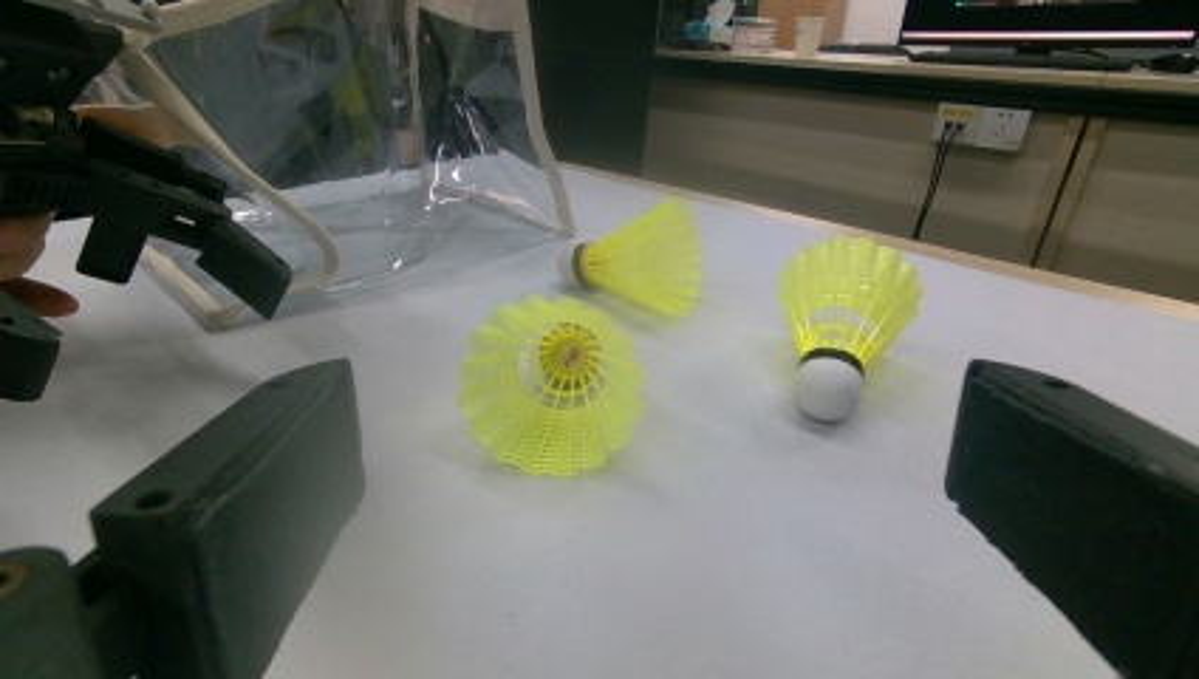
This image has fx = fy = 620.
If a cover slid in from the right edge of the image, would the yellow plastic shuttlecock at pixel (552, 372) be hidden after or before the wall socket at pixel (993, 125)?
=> After.
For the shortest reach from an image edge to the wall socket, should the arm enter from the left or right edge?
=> Right.
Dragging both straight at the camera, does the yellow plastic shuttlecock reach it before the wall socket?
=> Yes.
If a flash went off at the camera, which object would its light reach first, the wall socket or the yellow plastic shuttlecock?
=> The yellow plastic shuttlecock.
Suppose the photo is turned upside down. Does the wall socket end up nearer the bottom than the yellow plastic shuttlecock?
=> Yes.
